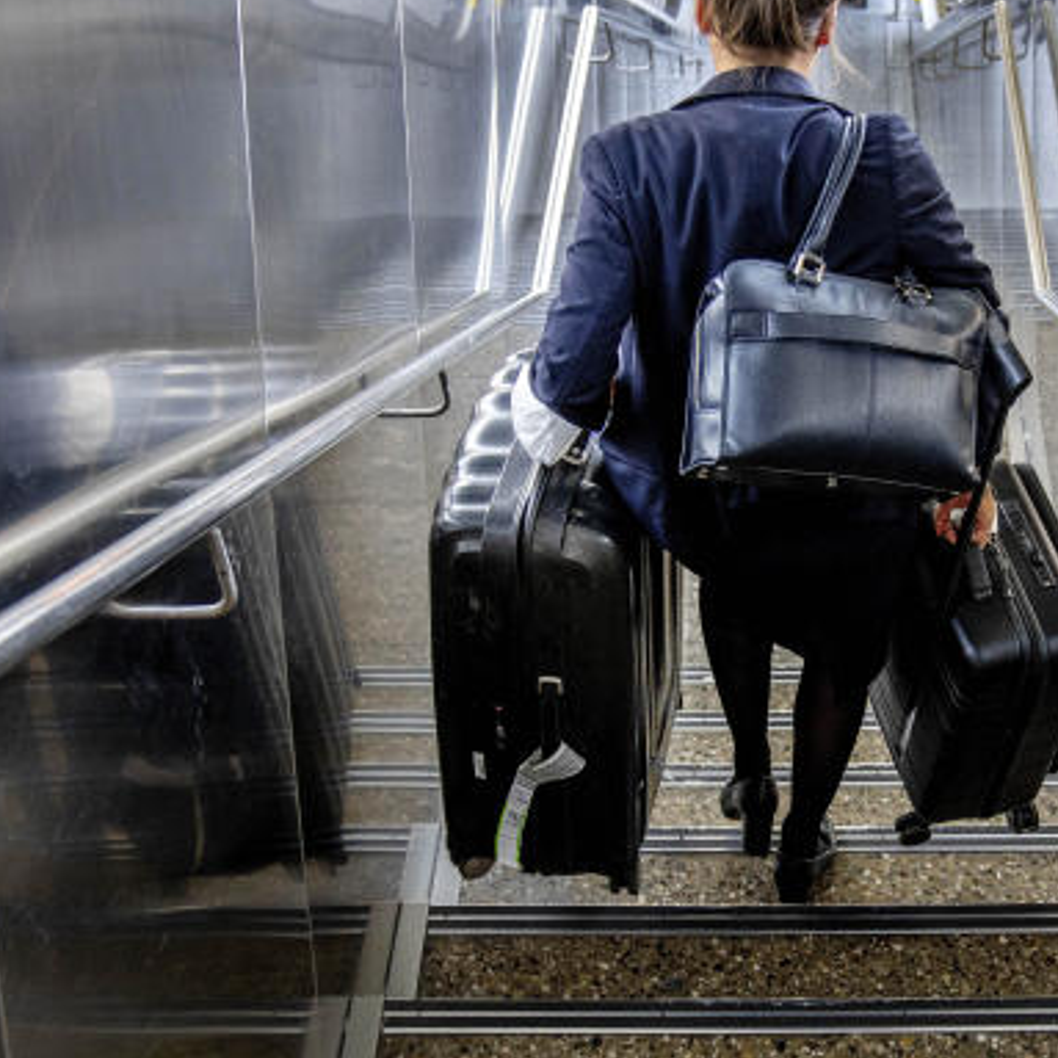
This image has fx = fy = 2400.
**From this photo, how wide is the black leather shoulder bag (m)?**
0.39

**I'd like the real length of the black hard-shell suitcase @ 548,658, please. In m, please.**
0.67

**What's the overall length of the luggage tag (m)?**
0.25

